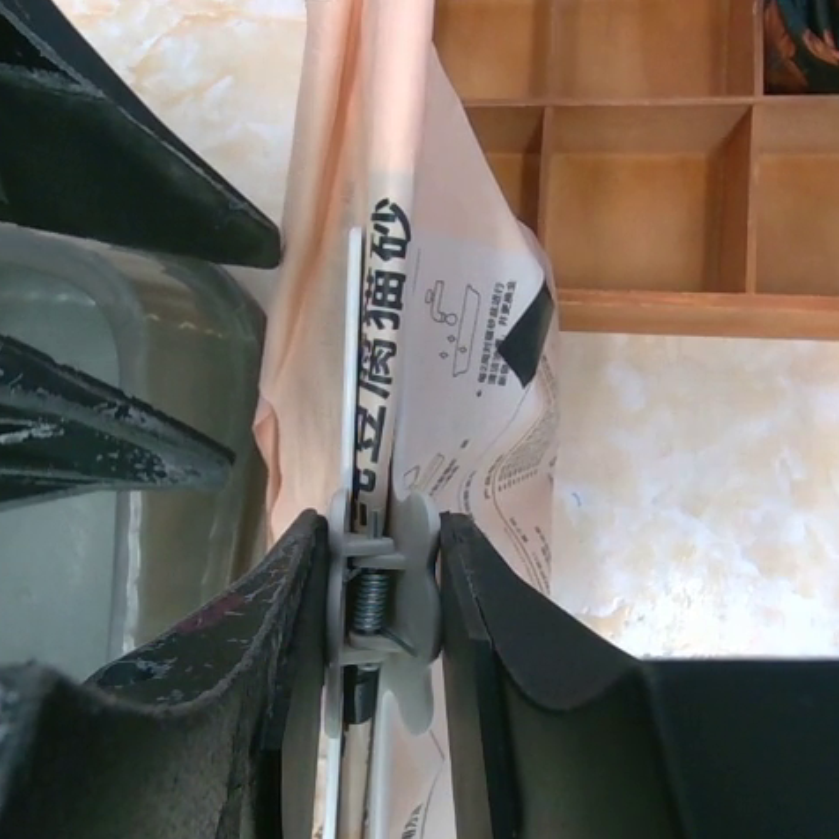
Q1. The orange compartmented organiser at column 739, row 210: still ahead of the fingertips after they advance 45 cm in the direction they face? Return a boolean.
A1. False

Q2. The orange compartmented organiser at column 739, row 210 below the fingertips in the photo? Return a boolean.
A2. False.

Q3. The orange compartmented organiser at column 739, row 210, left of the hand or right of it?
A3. Right, that's it.

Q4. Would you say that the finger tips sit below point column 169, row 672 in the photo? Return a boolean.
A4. False.

